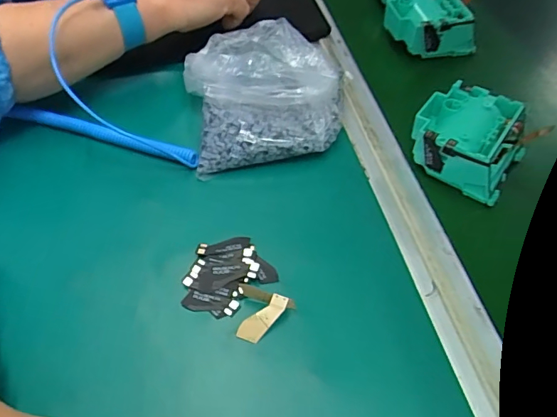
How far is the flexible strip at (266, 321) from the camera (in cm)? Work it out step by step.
Opposite edges: (282, 295), (242, 340)
Actual size ≈ 3.8 cm
Size in pixels = √((282 − 242)² + (340 − 295)²) = 60 px
Focal length ≈ 450 px
Depth = focal length × actual size / size in pixels = 450 × 3.8 / 60 = 28.5 cm
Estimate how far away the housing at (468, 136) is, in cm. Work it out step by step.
Opposite edges: (421, 107), (518, 162)
Actual size ≈ 8.8 cm
Size in pixels = √((518 − 421)² + (162 − 107)²) = 112 px
Depth = focal length × actual size / size in pixels = 450 × 8.8 / 112 = 35.4 cm
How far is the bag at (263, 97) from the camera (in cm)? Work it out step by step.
Opposite edges: (187, 92), (332, 62)
Actual size ≈ 12.5 cm
Size in pixels = √((332 − 187)² + (92 − 62)²) = 148 px
Depth = focal length × actual size / size in pixels = 450 × 12.5 / 148 = 38.0 cm
